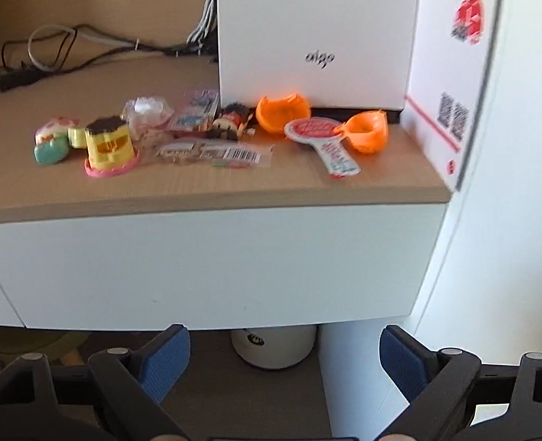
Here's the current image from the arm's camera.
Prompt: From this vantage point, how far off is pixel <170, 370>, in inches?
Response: ~4.1 in.

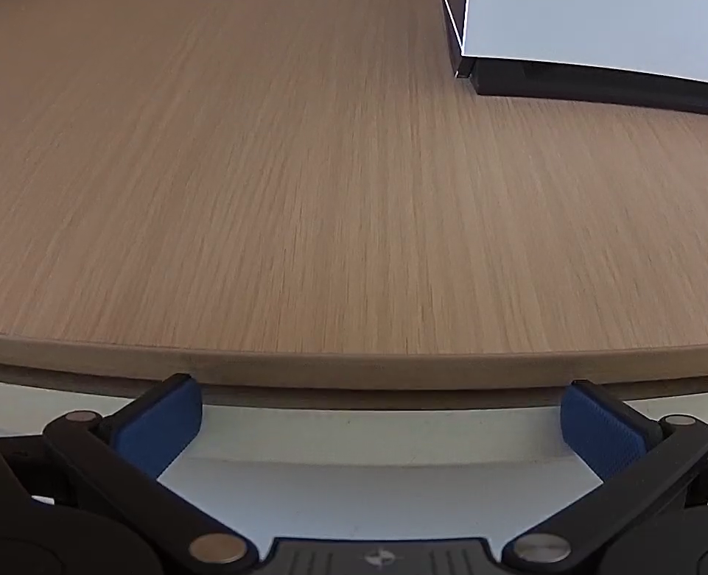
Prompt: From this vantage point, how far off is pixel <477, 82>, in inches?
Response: ~7.9 in.

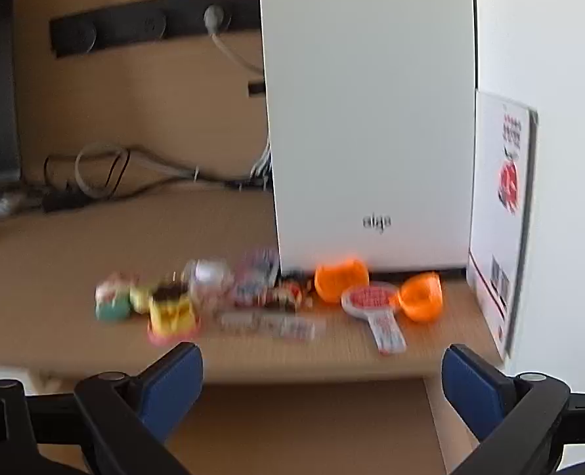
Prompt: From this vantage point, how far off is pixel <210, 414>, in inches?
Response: ~21.3 in.

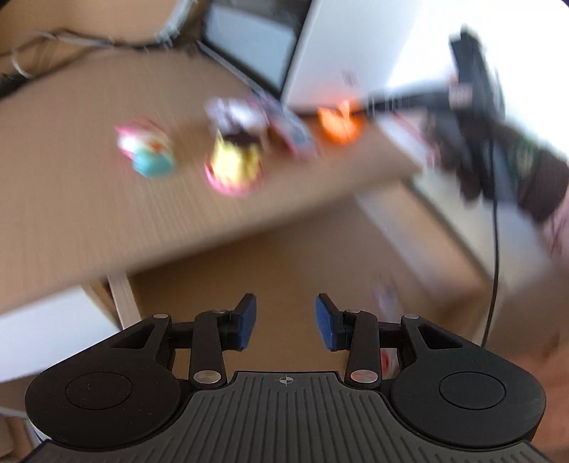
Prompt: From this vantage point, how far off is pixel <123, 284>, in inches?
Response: ~6.2 in.

